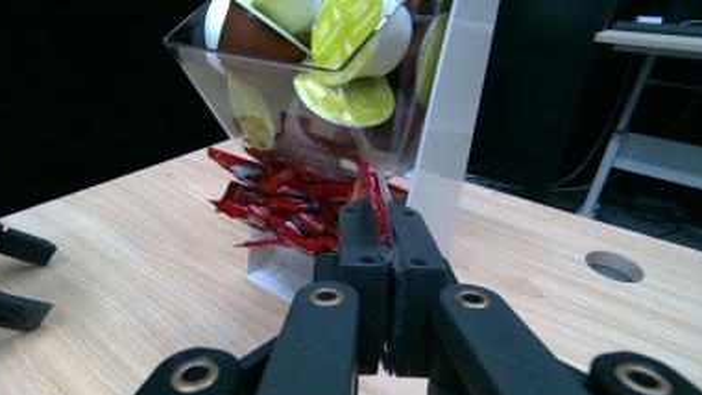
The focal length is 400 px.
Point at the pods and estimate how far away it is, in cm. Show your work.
Position in the image: (350, 96)
Opposite edges: (300, 98), (395, 103)
Size in the image = sqrt((395 - 300)^2 + (103 - 98)^2) = 95 px
Actual size: about 5.1 cm
Depth = focal length * actual size / size in the image = 400 * 5.1 / 95 = 21.5 cm
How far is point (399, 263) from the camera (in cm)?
8.3
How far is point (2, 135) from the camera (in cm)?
77.0
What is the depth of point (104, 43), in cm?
84.7
